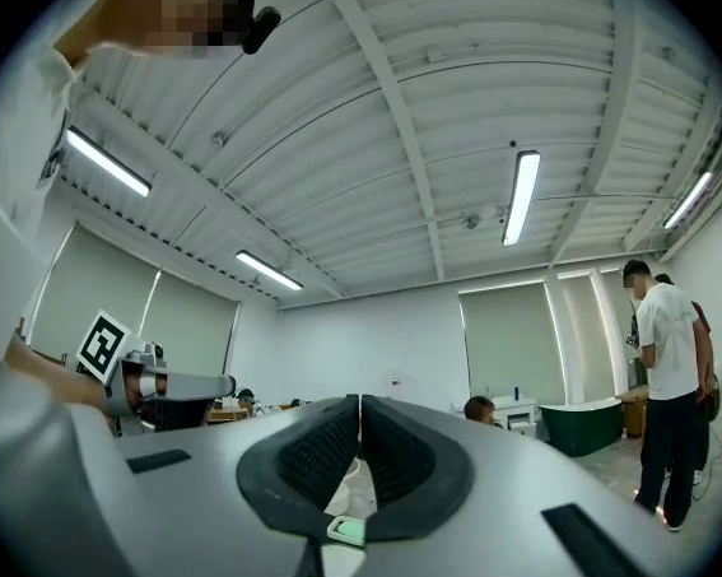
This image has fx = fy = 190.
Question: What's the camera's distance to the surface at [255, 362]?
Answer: Somewhere near 3.81 meters.

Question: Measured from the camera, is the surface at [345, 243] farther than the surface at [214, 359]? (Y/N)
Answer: N

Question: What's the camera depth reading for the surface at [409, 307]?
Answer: Depth: 3.37 meters.

